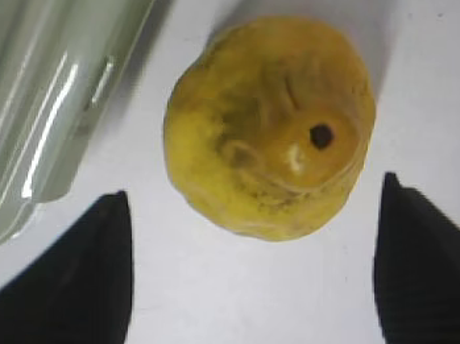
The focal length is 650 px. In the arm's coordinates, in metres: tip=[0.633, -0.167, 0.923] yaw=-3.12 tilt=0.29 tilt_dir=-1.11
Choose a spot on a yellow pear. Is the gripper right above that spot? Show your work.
Yellow pear: pixel (270, 119)
Spot straight below the gripper: (271, 170)
Error right in the picture ≈ -0.001 m
Error up in the picture ≈ 0.011 m
Picture right, in the arm's axes = (cos(yaw), sin(yaw)) = (cos(-3.12), sin(-3.12)) = (-1.000, -0.022)
Picture up, in the arm's axes = (-sin(yaw), cos(yaw)) = (0.022, -1.000)
Move = error right · picture right + error up · picture up = -0.001 · (-1.000, -0.022) + 0.011 · (0.022, -1.000) = (0.001, -0.011) m
Goal = tip + move = (0.633, -0.167) + (0.001, -0.011) = (0.634, -0.178) m
Length of the move = √(0.001² + (-0.011)²) = 0.011 m
Lined up (within 0.02 m)? 0.011 < 0.02, so yes
